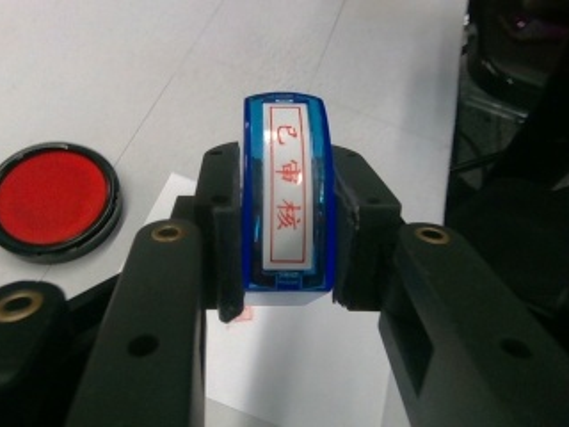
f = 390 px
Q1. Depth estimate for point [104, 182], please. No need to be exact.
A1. 20 cm

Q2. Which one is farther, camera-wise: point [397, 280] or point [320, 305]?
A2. point [320, 305]

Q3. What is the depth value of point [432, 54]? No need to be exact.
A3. 32 cm

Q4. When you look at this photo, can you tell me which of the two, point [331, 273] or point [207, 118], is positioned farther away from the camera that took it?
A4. point [207, 118]

